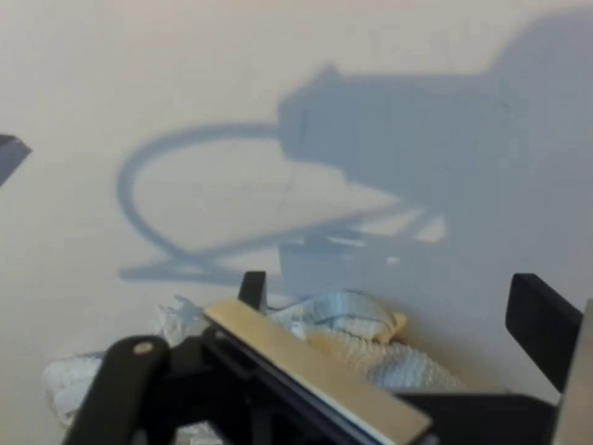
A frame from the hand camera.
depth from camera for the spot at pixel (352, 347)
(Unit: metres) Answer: 0.229
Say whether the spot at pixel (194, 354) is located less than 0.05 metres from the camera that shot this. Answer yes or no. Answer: No
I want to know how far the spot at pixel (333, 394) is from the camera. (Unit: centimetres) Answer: 8.3
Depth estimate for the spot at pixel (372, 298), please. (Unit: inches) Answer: 9.6
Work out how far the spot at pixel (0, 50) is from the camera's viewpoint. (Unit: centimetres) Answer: 18.8
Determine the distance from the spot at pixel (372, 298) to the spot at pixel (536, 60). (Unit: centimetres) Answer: 13.5
